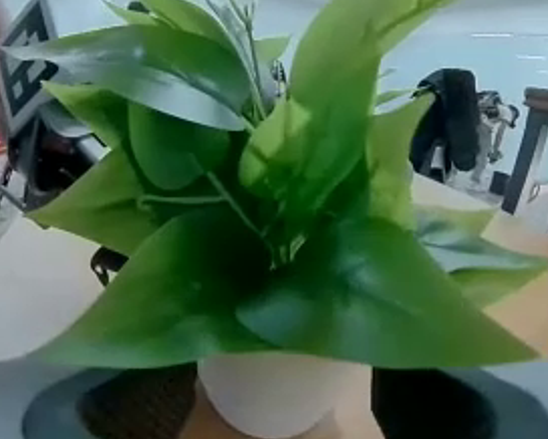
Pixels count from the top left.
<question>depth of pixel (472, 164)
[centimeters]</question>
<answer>It's roughly 179.4cm from the lens.</answer>
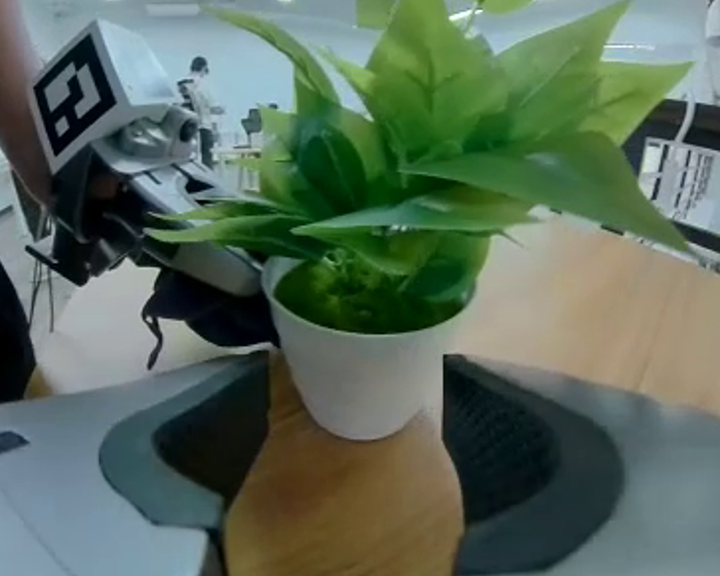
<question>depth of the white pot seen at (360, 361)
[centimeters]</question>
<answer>It's roughly 13.5cm from the lens.</answer>
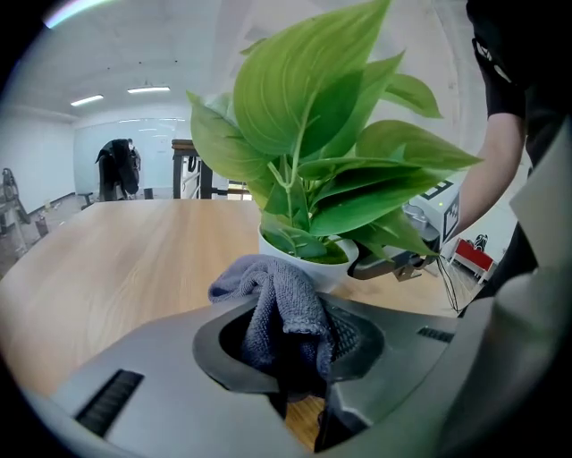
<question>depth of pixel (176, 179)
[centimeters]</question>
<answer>It's roughly 54.0cm from the lens.</answer>
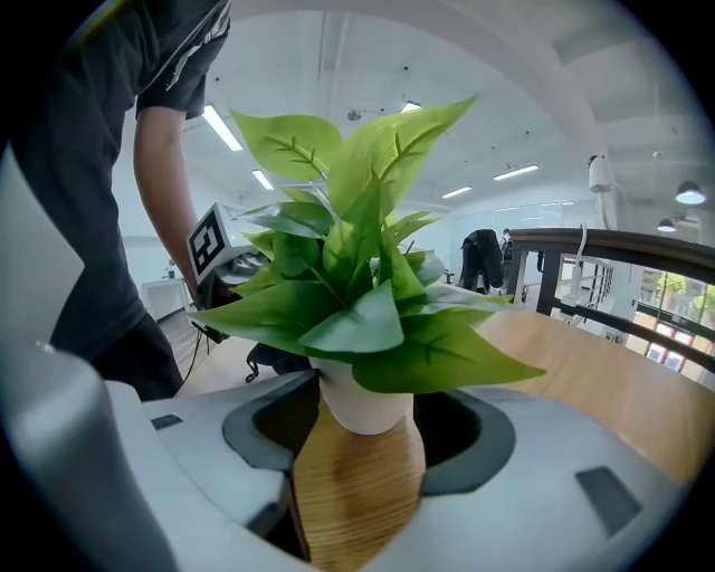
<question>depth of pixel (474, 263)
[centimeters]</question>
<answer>It's roughly 162.7cm from the lens.</answer>
